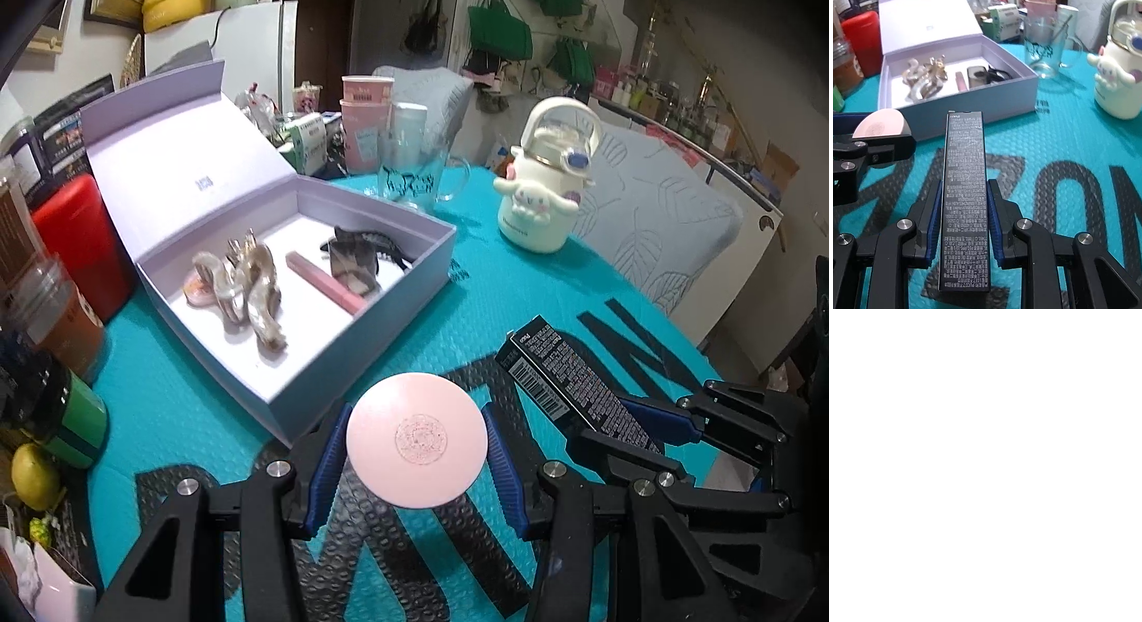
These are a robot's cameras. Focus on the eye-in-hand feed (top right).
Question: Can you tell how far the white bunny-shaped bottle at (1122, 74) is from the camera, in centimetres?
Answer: 20.5 centimeters

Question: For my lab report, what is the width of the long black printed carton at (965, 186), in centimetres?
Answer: 2.4 centimeters

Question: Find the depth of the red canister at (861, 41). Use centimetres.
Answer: 38.9 centimeters

